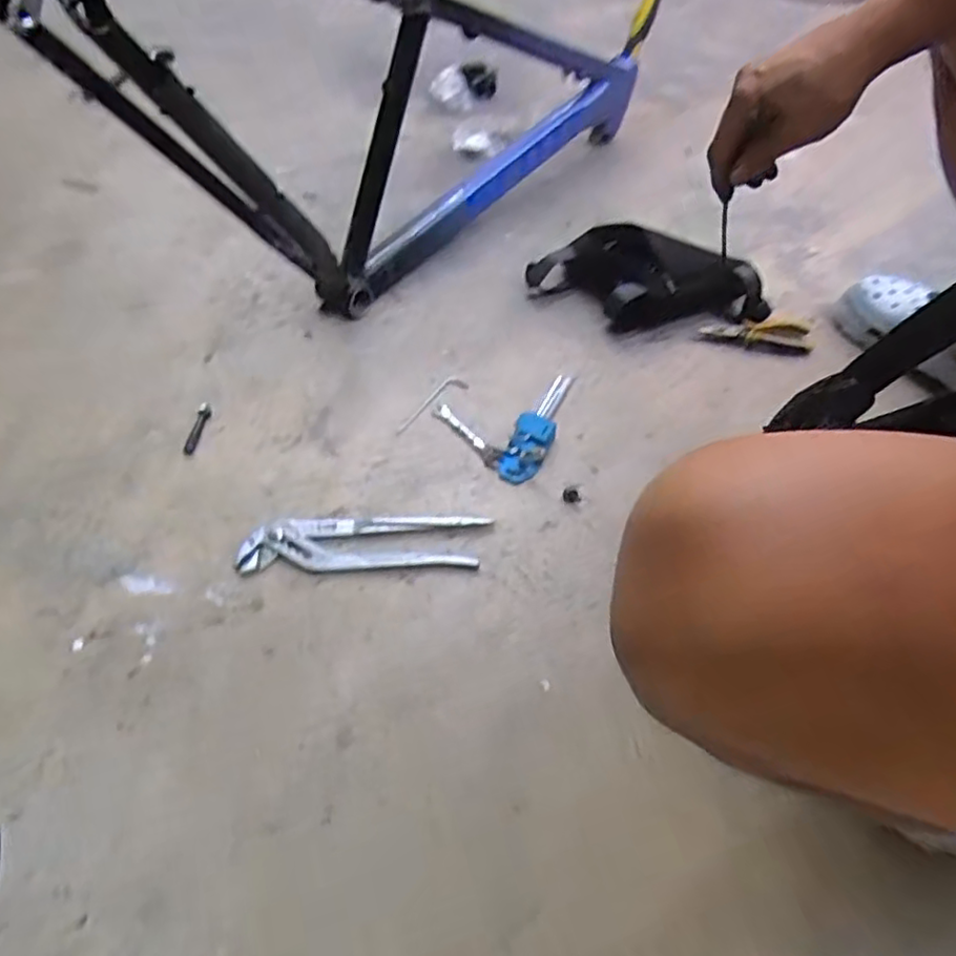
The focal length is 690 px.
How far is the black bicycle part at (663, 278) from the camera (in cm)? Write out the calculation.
Edges: (526, 286), (754, 267)
True size across the view ~ 30.2 cm
Size in pixels = sqrt((754 - 526)**2 + (286 - 267)**2) = 229 px
Depth = focal length * true size / size in pixels = 690 * 30.2 / 229 = 91.0 cm
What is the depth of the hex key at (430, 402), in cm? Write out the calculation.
Edges: (396, 431), (467, 382)
True size across the view ~ 10.0 cm
Size in pixels = sqrt((467 - 396)**2 + (431 - 382)**2) = 86 px
Depth = focal length * true size / size in pixels = 690 * 10.0 / 86 = 80.2 cm
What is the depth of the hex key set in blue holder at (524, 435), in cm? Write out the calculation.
Edges: (431, 412), (557, 411)
True size across the view ~ 14.2 cm
Size in pixels = sqrt((557 - 431)**2 + (412 - 411)**2) = 126 px
Depth = focal length * true size / size in pixels = 690 * 14.2 / 126 = 77.8 cm
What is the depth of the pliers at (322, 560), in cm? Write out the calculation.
Edges: (235, 562), (476, 557)
True size across the view ~ 23.7 cm
Size in pixels = sqrt((476 - 235)**2 + (562 - 557)**2) = 241 px
Depth = focal length * true size / size in pixels = 690 * 23.7 / 241 = 67.9 cm
